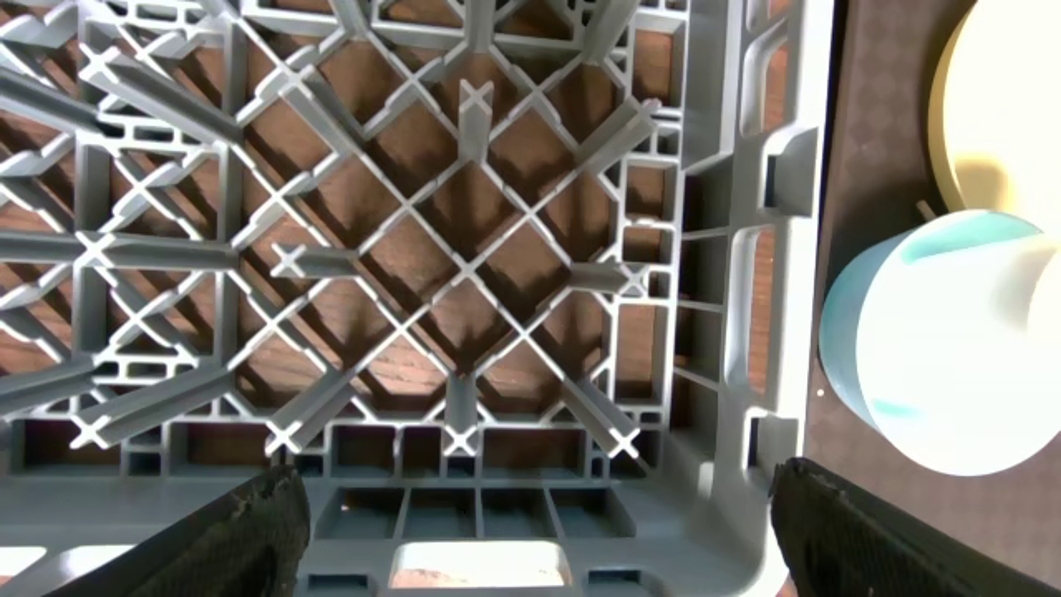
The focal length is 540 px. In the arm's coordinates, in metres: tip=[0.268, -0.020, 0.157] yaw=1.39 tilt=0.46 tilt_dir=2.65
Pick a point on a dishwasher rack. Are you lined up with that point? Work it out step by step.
Dishwasher rack: pixel (496, 332)
Where the gripper would land: (481, 362)
Error right in the picture ≈ 0.008 m
Error up in the picture ≈ 0.014 m
Picture right, in the arm's axes = (cos(yaw), sin(yaw)) = (cos(1.39), sin(1.39)) = (0.180, 0.984)
Picture up, in the arm's axes = (-sin(yaw), cos(yaw)) = (-0.984, 0.180)
Move = error right × picture right + error up × picture up = 0.008 × (0.180, 0.984) + 0.014 × (-0.984, 0.180) = (-0.012, 0.010) m
New position = tip + move = (0.268, -0.020) + (-0.012, 0.010) = (0.256, -0.010) m
Length of the move = √((-0.012)² + 0.010²) = 0.016 m
Lined up (within 0.02 m)? 0.016 < 0.02, so yes
